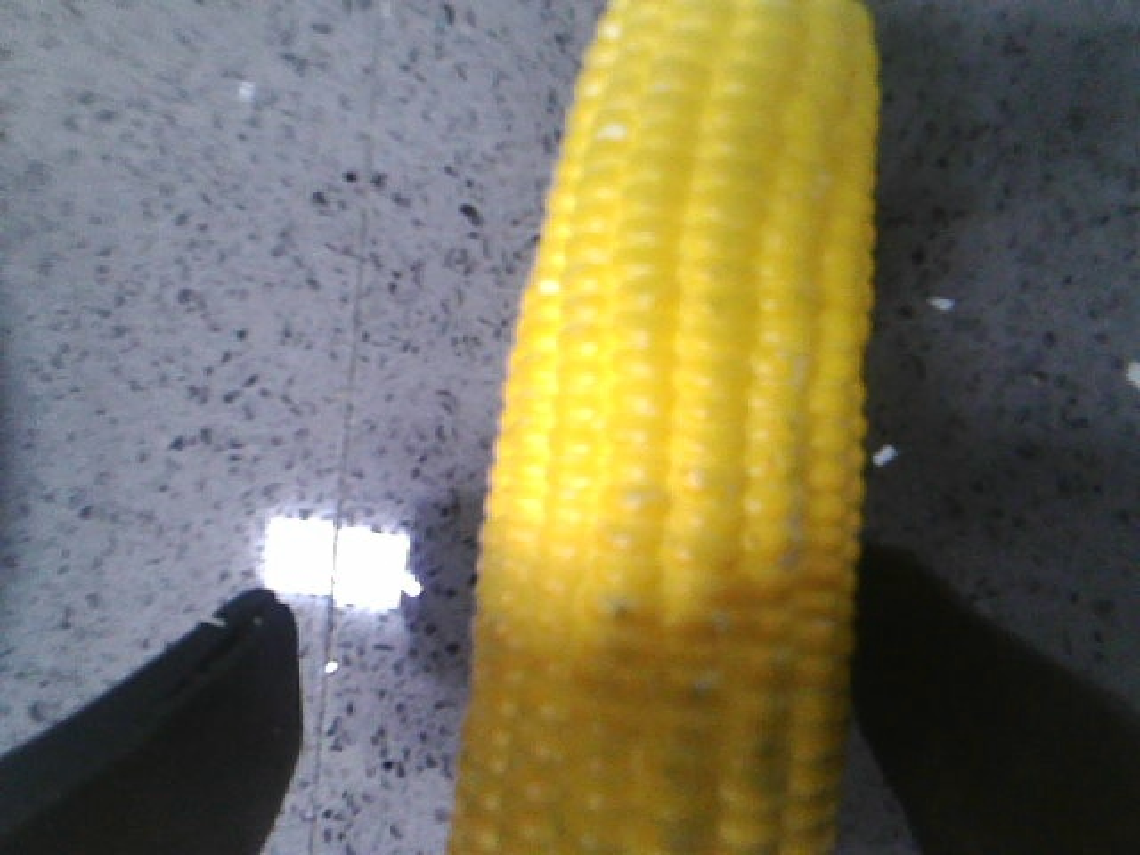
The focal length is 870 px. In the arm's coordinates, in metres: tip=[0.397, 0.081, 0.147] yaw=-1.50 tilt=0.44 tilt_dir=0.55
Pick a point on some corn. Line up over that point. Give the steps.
Corn: at (659, 711)
Where the gripper would land: (586, 647)
Gap right in the image ≈ 0.012 m
Gap up in the image ≈ -0.002 m
Image right, in the arm's axes = (cos(yaw), sin(yaw)) = (cos(-1.50), sin(-1.50)) = (0.071, -0.997)
Image up, in the arm's axes = (-sin(yaw), cos(yaw)) = (0.997, 0.071)
Move = gap right × image right + gap up × image up = 0.012 × (0.071, -0.997) + (-0.002) × (0.997, 0.071) = (-0.001, -0.012) m
New position = tip + move = (0.397, 0.081) + (-0.001, -0.012) = (0.396, 0.069) m
Length of the move = √((-0.001)² + (-0.012)²) = 0.012 m
Lined up to begin with (within 0.02 m)? 0.012 < 0.02, so yes
